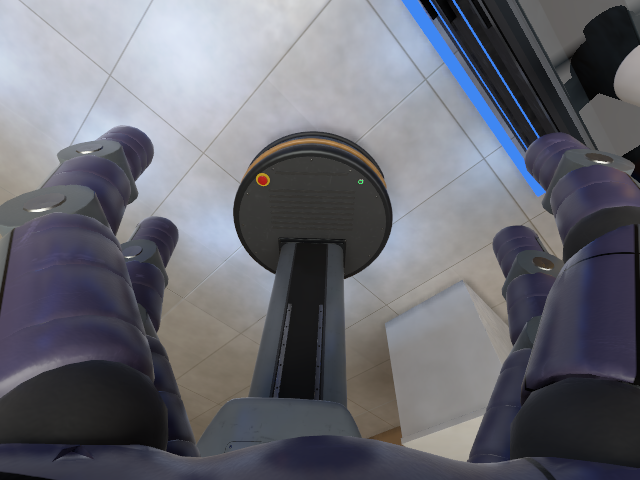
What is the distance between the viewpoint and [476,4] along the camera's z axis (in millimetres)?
566

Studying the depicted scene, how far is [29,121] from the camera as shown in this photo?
1302mm

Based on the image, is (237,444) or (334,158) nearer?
(237,444)

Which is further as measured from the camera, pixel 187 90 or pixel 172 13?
pixel 187 90

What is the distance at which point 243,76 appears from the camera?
3.859 feet

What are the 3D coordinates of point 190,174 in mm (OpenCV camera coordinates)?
(-552, -279, 1406)

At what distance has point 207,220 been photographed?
1.539 meters

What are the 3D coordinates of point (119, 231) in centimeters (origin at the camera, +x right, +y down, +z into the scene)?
(-97.1, -4.1, 159.7)

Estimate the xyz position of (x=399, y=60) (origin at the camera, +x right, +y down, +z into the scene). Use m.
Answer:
(0.272, -0.614, 1.127)

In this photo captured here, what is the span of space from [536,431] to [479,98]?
135.9 centimetres

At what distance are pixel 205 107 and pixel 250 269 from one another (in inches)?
31.55

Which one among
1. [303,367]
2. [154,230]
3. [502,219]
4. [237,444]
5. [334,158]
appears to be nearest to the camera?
[154,230]

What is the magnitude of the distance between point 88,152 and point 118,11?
4.395 feet

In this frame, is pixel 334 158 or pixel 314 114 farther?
pixel 314 114

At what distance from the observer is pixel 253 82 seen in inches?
46.71

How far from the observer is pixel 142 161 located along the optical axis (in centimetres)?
13.1

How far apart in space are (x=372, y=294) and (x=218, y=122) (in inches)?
44.19

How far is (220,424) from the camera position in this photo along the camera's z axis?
527 mm

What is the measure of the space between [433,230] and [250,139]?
900mm

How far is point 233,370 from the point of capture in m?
2.236

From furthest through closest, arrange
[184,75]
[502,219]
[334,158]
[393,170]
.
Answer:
[502,219] → [393,170] → [184,75] → [334,158]

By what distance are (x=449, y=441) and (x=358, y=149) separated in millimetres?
1223

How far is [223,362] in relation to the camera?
218.8 cm
